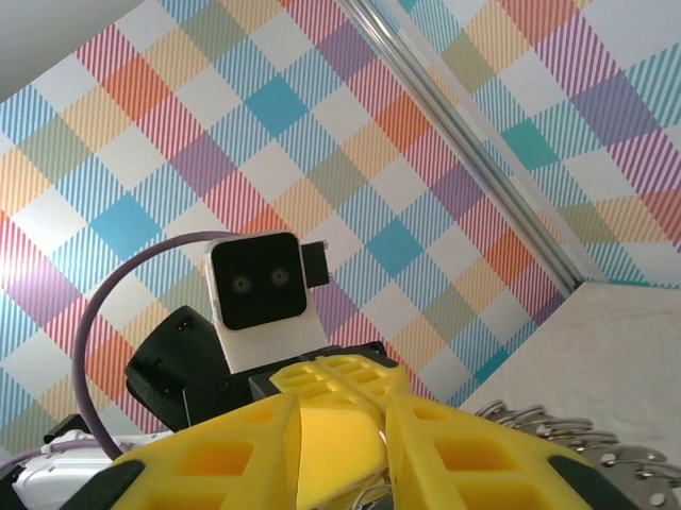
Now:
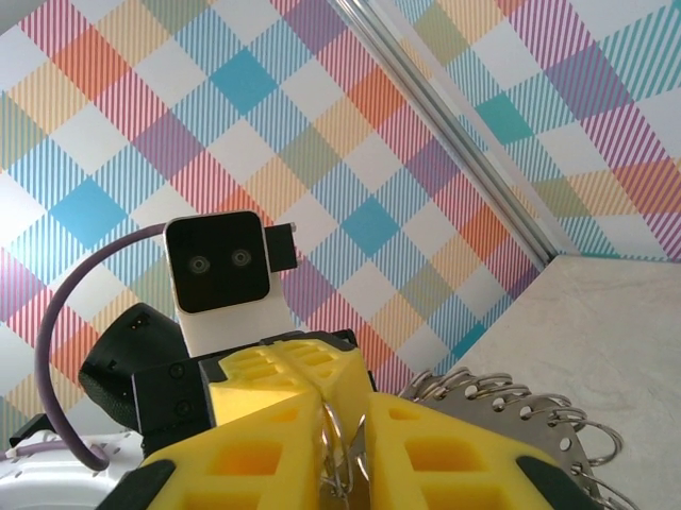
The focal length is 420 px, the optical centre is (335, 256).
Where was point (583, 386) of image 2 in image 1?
[611, 414]
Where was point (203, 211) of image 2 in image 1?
[233, 228]
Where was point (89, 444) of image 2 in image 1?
[119, 443]
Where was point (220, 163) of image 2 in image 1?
[251, 182]
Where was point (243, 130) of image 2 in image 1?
[273, 151]
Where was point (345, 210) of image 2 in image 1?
[370, 231]
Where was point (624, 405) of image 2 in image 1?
[654, 436]
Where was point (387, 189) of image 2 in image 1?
[412, 211]
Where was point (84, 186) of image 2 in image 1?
[123, 201]
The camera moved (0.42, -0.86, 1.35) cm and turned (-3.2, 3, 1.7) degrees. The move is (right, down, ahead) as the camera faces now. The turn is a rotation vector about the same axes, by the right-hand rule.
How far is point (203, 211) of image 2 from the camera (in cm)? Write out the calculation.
Match in image 1: (233, 228)
Lens distortion: small
With the camera's turn undone = (233, 228) rotated by (3.2, -3, -1.7) degrees = (208, 207)
Shift in x = 208 − 203 = 5 px, too small to triangulate
Depth by eye ≈ 73.8 cm
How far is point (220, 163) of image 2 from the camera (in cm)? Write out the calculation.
Match in image 1: (251, 182)
Lens distortion: small
With the camera's turn undone = (251, 182) rotated by (3.2, -3, -1.7) degrees = (224, 159)
Shift in x = 224 − 220 = 4 px, too small to triangulate
Depth by eye ≈ 73.9 cm
